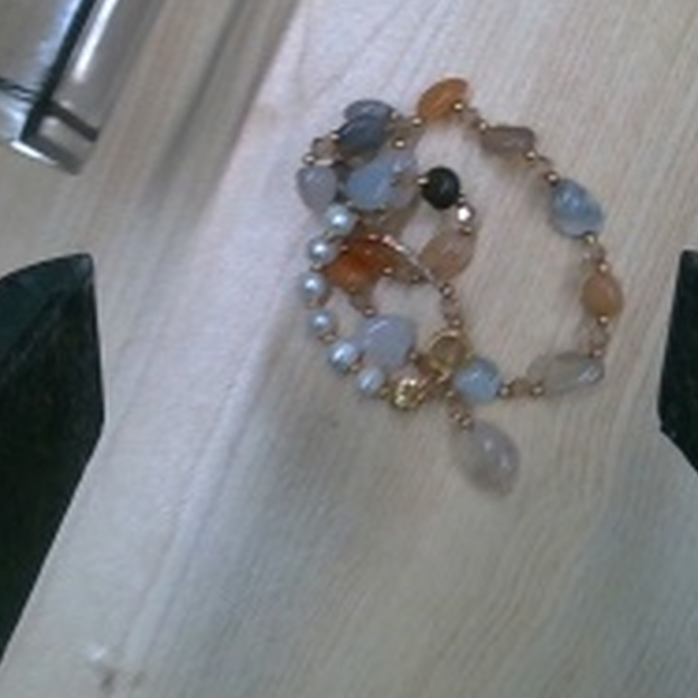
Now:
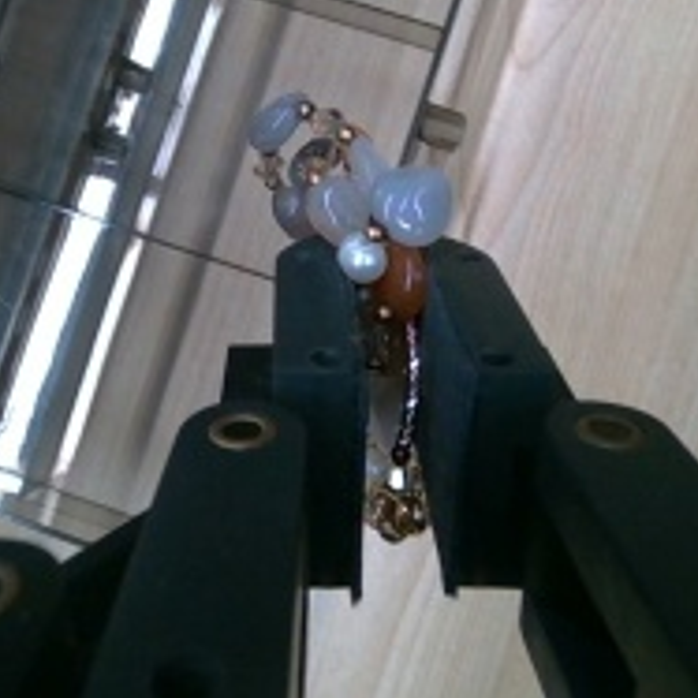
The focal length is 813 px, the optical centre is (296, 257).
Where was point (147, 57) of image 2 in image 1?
out of view
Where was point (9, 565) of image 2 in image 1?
on the gripper
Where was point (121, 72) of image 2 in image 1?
out of view
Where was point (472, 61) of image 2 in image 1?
out of view
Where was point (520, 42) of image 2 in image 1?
out of view
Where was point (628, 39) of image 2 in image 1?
out of view
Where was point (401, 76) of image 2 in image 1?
out of view
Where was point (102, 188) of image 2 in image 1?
out of view
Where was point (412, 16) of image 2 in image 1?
out of view
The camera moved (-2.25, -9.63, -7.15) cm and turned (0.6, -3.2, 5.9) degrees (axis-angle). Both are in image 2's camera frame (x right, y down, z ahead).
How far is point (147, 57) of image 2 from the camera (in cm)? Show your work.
In image 1: out of view, so can't triangulate
Estimated depth: about 25.7 cm
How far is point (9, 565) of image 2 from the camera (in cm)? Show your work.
In image 1: it moves with the camera, so can't triangulate
Estimated depth: about 5.9 cm
